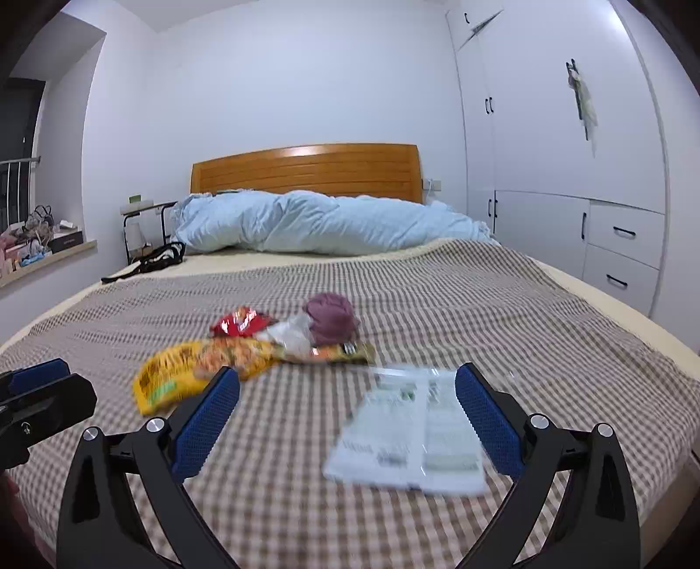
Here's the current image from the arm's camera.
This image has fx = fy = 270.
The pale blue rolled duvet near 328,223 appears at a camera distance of 85.6 cm.
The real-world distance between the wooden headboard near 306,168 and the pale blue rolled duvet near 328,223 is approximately 115.5 cm.
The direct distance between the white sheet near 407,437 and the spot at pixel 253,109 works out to 222.7 cm.
